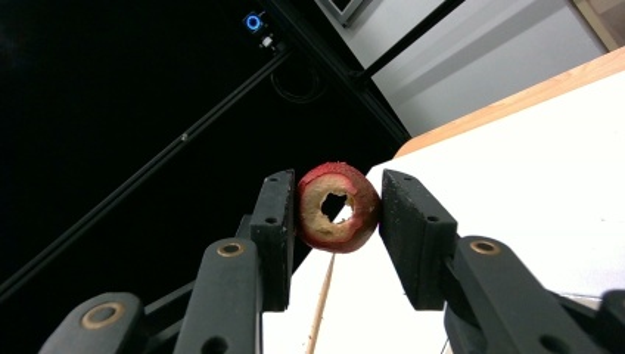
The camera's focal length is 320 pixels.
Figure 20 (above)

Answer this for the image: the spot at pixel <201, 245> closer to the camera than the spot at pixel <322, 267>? No.
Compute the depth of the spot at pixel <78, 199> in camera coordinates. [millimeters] 1081
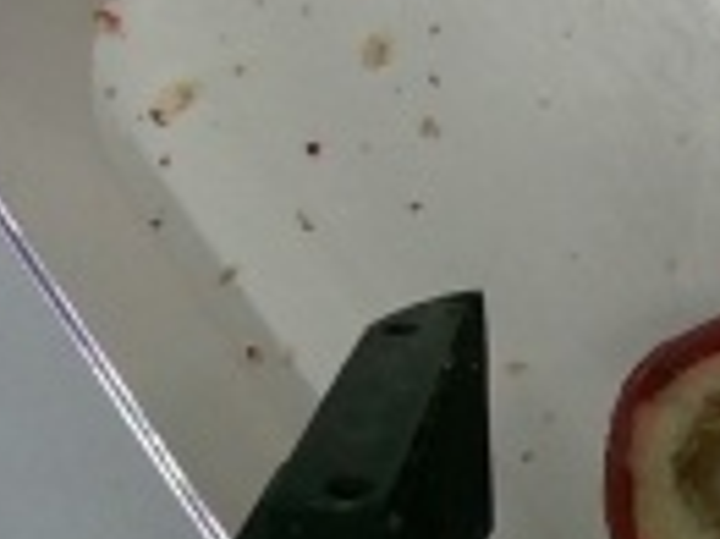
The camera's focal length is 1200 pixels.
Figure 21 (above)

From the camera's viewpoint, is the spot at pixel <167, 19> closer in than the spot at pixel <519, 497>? No.
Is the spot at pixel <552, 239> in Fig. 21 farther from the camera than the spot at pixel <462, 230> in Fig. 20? No.
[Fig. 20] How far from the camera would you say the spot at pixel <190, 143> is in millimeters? 1256
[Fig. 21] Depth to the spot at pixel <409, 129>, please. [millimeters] 142
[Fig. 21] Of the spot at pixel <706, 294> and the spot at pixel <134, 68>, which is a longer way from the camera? spot at pixel <134, 68>
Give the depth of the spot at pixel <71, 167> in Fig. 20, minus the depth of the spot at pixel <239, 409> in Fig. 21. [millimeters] 940
